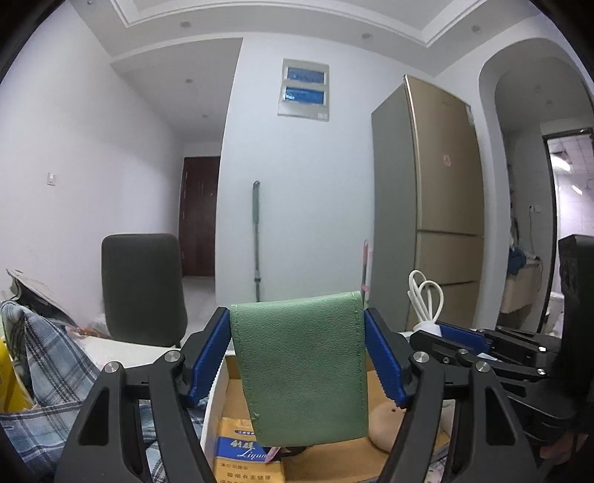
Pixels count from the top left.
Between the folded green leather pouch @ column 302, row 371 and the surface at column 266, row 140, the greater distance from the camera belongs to the surface at column 266, row 140.
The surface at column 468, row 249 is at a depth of 946 millimeters.
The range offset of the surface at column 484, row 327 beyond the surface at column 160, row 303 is 282 millimeters.
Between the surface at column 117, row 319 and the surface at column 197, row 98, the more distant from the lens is the surface at column 197, row 98.
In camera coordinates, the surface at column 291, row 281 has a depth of 1342 millimeters.
